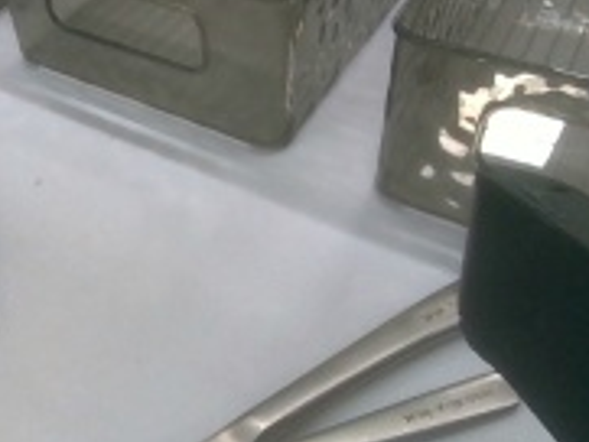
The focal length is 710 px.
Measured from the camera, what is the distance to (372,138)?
1.023 ft

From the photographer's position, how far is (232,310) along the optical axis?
251 mm

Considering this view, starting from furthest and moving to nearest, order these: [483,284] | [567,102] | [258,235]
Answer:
[258,235]
[567,102]
[483,284]

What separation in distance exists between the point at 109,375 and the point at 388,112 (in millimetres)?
133

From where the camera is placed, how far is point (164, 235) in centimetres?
27.1

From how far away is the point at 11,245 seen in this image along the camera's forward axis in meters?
0.264

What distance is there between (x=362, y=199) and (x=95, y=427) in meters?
0.133

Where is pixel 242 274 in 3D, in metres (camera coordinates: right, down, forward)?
(-0.020, 0.019, 0.261)

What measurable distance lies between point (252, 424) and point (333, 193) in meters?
0.107

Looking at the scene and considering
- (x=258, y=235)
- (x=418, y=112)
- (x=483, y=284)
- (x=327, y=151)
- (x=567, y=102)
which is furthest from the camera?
(x=327, y=151)

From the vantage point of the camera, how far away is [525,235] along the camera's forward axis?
0.091 meters

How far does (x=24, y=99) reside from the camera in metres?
0.321

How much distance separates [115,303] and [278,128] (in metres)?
0.099

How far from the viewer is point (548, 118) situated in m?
0.237

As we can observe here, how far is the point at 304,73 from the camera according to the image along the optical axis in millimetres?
289

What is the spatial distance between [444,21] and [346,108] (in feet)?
0.182

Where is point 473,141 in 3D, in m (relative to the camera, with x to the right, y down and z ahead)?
(0.058, -0.027, 0.248)

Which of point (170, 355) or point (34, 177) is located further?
point (34, 177)

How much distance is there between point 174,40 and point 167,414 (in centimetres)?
16.4

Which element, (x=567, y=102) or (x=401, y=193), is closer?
(x=567, y=102)

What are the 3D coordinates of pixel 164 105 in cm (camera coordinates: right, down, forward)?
(-5.9, -5.2, 31.3)

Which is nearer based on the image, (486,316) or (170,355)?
(486,316)

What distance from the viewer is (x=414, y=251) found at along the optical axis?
0.894 feet
